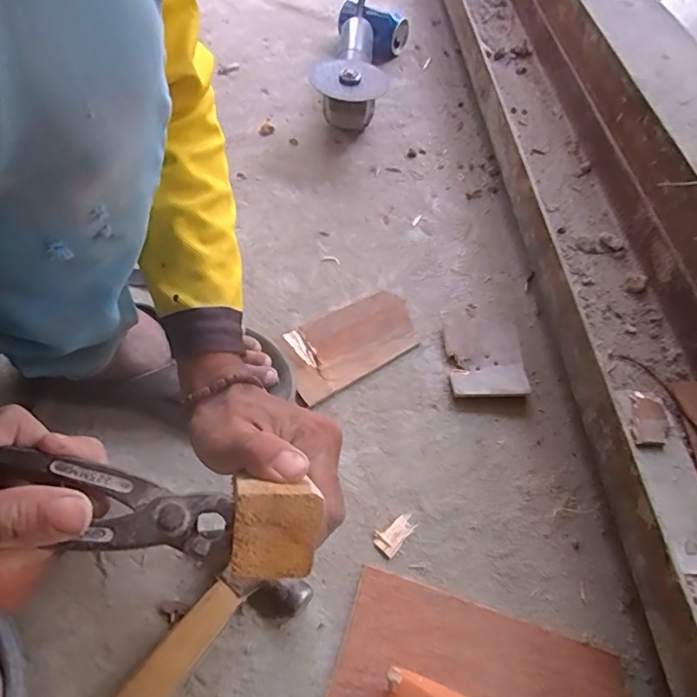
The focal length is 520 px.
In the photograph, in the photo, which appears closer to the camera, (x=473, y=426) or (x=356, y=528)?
(x=356, y=528)

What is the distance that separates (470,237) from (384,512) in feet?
1.17

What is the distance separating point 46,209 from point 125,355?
10.55 inches

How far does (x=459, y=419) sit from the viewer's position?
1.603 ft

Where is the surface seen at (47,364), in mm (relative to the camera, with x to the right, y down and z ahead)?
(-226, 12, 387)

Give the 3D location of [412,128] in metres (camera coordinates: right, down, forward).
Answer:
(0.094, -0.323, 0.759)

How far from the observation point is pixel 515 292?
0.59m

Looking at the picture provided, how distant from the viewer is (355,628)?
1.253 feet

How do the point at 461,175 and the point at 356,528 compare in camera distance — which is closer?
the point at 356,528

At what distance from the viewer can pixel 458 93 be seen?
0.81 metres

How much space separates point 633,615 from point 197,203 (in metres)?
0.44

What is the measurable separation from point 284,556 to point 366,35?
84.2 cm

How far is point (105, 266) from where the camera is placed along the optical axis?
0.859ft

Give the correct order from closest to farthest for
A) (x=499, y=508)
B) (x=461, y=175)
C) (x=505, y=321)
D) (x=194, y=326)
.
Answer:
1. (x=194, y=326)
2. (x=499, y=508)
3. (x=505, y=321)
4. (x=461, y=175)

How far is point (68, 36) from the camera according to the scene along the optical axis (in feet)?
0.47

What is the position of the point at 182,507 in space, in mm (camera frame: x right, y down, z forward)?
(-73, 70, 228)

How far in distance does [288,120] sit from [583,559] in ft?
2.19

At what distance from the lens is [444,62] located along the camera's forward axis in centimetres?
87.0

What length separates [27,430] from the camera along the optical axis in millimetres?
238

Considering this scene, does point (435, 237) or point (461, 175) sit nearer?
point (435, 237)

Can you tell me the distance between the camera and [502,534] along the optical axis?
0.43 m

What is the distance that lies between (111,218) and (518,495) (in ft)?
1.25

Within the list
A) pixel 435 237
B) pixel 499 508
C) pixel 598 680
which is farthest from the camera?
pixel 435 237
